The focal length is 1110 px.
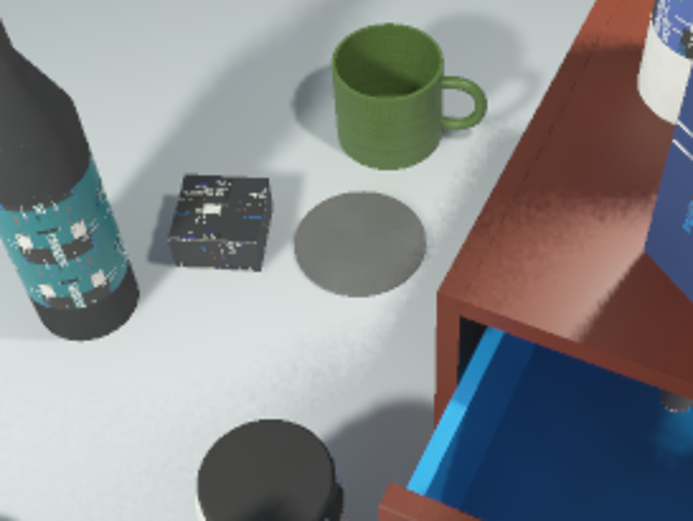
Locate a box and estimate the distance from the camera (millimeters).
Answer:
(222, 222), 846 millimeters

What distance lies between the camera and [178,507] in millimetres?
741

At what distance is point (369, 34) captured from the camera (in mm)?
913

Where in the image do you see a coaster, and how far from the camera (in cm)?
(359, 245), 86.6 cm

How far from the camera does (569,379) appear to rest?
1.990 feet

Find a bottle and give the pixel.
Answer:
(31, 163)

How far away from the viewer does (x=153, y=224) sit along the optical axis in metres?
0.895

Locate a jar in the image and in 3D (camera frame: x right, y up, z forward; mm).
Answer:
(272, 514), at (-42, -143, 623)

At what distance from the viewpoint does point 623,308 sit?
0.469 meters

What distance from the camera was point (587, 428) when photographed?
1.927 ft
